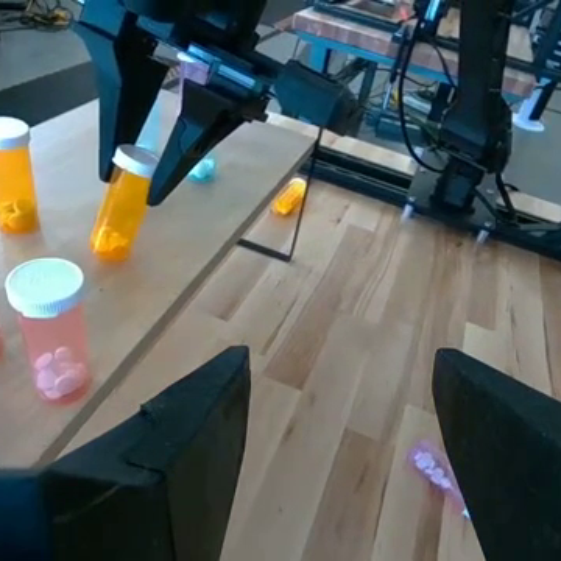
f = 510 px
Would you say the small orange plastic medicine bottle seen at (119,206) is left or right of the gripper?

left

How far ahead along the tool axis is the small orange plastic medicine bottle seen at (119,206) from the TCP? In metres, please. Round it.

0.18 m

